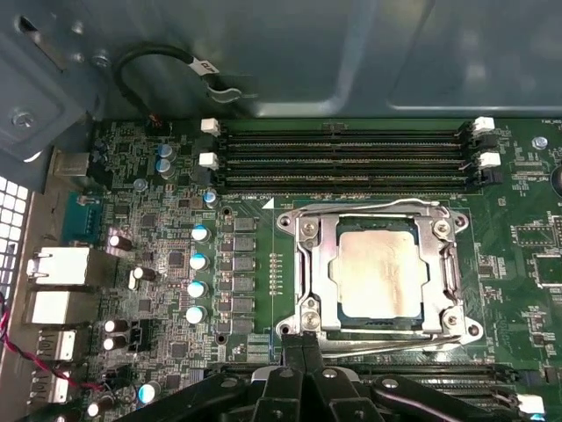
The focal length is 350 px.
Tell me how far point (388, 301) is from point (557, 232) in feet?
0.34

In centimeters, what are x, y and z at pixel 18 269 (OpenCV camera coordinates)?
(-11.3, 2.4, 15.0)

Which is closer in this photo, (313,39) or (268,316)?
(313,39)

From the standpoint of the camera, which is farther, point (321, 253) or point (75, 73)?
point (321, 253)

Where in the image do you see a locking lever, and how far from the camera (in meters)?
(386, 345), 0.170 meters

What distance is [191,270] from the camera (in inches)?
7.20

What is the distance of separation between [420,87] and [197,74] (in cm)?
11.3

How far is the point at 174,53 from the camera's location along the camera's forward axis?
15.3 cm

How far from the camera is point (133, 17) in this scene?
137 mm

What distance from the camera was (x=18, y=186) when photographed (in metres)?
0.15

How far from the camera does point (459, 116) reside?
0.20m

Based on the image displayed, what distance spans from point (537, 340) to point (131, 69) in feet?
0.78

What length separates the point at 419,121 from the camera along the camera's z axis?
0.658ft

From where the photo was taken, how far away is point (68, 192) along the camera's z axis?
181 mm

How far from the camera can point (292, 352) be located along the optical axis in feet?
0.44

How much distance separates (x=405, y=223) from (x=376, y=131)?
0.06 m

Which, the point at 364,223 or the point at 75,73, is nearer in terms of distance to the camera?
the point at 75,73

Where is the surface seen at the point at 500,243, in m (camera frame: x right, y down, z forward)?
(0.118, 0.016, 0.184)
